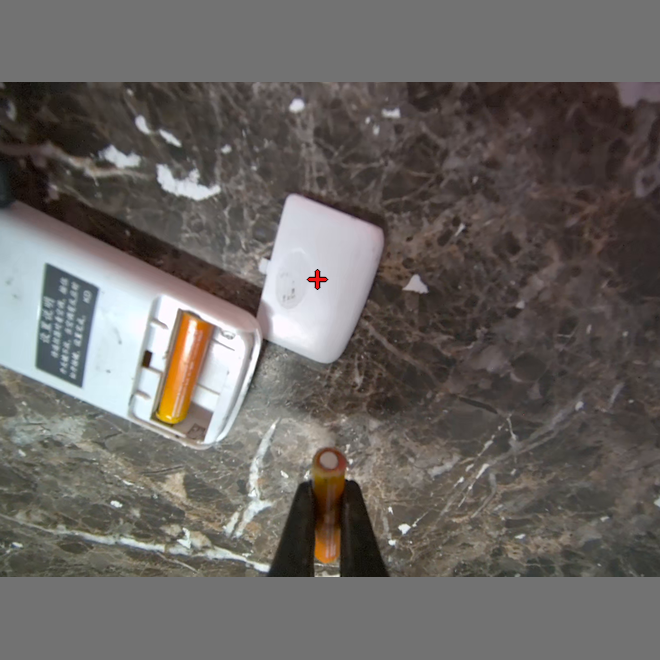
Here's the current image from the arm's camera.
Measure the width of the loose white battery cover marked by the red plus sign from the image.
3.6 cm wide.
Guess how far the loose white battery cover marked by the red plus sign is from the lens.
Roughly 9.6 cm from the viewpoint.
